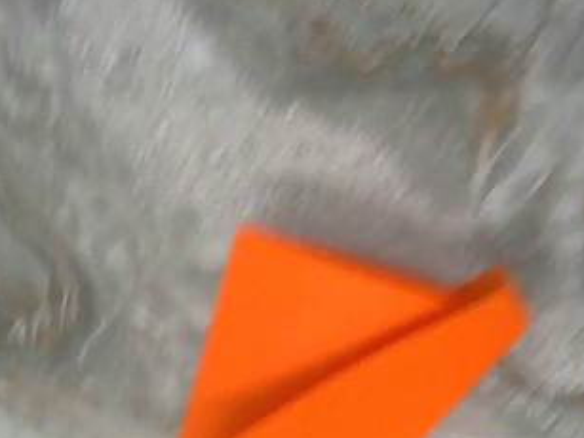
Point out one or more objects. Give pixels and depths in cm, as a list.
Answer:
- paper plane (322, 404): 19.9 cm

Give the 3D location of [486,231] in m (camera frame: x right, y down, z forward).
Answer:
(0.053, 0.003, 0.207)

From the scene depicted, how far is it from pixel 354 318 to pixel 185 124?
8.9cm

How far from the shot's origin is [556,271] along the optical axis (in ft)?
0.657

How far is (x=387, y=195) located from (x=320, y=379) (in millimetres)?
56

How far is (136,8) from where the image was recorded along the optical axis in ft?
0.838

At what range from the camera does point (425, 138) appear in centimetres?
21.5

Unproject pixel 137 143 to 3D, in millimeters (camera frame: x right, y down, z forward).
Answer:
(-53, -26, 252)

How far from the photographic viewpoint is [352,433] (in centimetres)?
19.9

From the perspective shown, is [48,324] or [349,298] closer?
[349,298]

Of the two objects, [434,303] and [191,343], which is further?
[191,343]

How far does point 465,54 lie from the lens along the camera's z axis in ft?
0.698

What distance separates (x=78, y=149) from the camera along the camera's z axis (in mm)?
261

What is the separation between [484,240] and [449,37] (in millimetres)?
59

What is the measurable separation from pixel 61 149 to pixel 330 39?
10.6cm

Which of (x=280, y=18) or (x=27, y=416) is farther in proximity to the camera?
(x=27, y=416)

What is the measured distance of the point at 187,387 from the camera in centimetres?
23.9

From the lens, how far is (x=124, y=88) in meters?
0.255
